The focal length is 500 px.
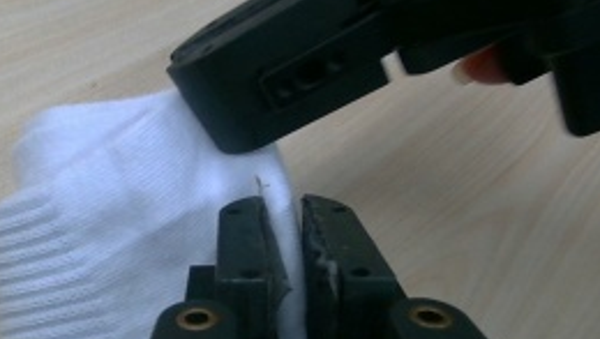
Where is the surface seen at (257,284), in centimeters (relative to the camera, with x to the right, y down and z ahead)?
(-0.6, 1.7, 7.2)

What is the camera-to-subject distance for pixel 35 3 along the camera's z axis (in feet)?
0.56

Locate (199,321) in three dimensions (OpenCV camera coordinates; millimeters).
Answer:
(-14, 21, 67)

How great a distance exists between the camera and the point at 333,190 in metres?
0.18

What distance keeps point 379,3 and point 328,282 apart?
4.9 centimetres

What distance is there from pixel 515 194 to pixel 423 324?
0.17 m

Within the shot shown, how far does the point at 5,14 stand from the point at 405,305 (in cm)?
16.4

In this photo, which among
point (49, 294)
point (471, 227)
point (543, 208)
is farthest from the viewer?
point (543, 208)

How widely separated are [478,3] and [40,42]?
0.462 ft

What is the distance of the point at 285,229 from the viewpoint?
0.316 feet

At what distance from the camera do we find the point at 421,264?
182 mm

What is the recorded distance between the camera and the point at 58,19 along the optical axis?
0.17 metres

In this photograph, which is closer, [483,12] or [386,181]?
[483,12]

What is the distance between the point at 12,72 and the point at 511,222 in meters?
0.19

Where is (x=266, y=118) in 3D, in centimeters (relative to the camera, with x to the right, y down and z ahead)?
(-0.7, -1.0, 10.0)

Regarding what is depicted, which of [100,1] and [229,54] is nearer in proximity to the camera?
[229,54]

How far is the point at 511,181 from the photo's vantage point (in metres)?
0.22

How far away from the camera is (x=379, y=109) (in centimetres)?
21.1

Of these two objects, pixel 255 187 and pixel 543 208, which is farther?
pixel 543 208

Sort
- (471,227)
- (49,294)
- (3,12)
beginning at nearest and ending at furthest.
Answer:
(49,294) < (3,12) < (471,227)

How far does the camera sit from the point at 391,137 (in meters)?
0.21

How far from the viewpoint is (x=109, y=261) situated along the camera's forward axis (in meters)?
0.08
